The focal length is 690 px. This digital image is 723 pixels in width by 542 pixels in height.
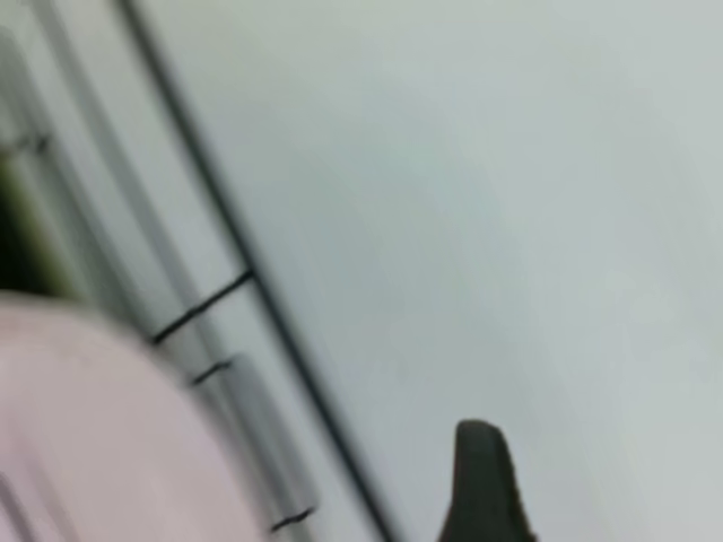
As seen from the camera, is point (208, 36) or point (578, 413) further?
point (208, 36)

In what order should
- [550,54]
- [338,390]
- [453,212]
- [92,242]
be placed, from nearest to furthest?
1. [550,54]
2. [453,212]
3. [338,390]
4. [92,242]

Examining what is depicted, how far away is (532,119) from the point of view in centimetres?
24.4

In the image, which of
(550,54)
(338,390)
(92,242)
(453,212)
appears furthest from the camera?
(92,242)

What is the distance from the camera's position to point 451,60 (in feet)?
0.835

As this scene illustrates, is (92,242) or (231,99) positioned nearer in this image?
(231,99)

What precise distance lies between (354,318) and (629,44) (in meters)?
0.156

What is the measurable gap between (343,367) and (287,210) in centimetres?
7.8

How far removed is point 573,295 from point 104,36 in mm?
281

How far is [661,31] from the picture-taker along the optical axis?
8.37 inches

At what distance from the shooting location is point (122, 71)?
1.223ft

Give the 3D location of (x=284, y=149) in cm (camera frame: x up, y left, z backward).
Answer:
(6.5, 3.0, -31.5)

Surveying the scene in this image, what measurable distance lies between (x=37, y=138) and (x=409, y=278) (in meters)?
0.261

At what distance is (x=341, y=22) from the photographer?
0.907 feet

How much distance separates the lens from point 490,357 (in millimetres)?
279

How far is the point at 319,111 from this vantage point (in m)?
0.296

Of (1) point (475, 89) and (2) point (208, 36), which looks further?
(2) point (208, 36)

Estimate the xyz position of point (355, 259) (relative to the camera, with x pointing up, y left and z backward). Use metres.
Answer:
(0.015, -0.003, -0.307)

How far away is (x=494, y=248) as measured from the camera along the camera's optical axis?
26.8 cm

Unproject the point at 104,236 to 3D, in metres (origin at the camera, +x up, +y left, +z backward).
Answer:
(0.033, 0.147, -0.415)

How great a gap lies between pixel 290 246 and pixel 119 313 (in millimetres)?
142

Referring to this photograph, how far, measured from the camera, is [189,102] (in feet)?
1.110
